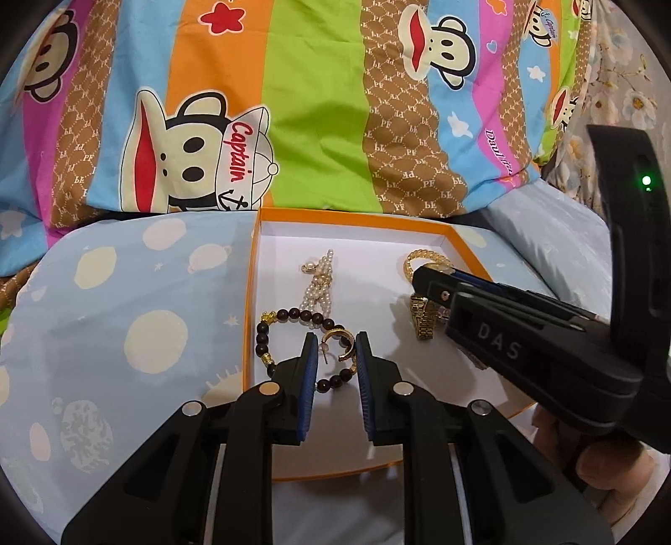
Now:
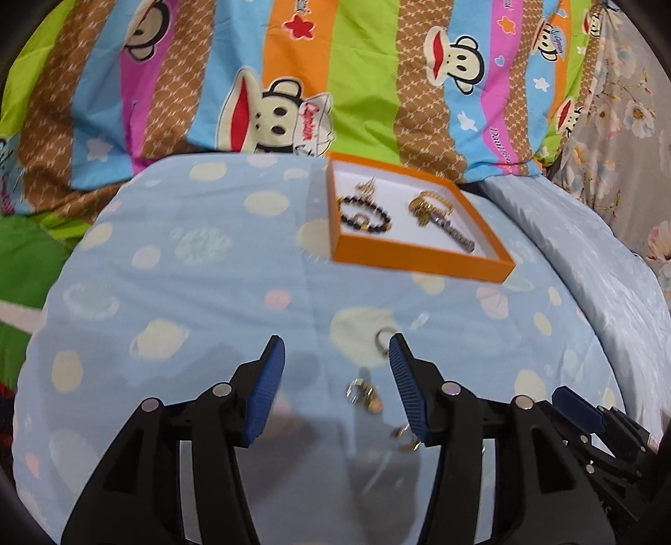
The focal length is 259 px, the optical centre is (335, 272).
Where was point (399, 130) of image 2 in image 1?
[371, 146]
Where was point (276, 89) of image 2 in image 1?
[188, 111]
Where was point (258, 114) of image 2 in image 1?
[163, 154]
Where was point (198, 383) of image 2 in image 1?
out of view
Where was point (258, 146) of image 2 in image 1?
[170, 200]
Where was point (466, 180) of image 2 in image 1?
[465, 211]
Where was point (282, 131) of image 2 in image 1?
[198, 174]
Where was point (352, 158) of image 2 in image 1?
[295, 214]
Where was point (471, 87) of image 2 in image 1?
[460, 80]
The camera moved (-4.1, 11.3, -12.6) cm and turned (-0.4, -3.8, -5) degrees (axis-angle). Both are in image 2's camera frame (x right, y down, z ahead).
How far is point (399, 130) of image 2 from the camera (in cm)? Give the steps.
Match in image 1: (371, 146)
Lens distortion: too large to triangulate
Depth ≈ 46.9 cm
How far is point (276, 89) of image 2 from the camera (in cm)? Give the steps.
Match in image 1: (188, 111)
Lens distortion: too large to triangulate
Depth ≈ 36.8 cm
